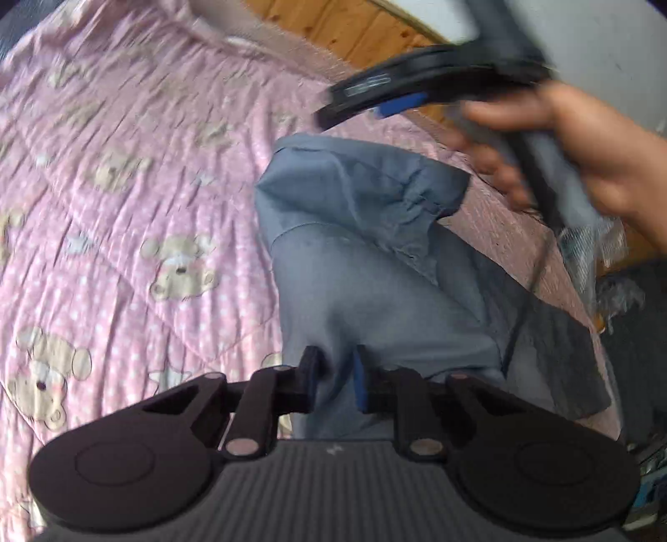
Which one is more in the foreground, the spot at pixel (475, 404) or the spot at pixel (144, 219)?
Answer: spot at pixel (475, 404)
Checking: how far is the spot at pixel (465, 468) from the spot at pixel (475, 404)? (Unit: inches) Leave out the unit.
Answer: 1.0
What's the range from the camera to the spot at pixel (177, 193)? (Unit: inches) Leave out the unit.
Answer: 9.1
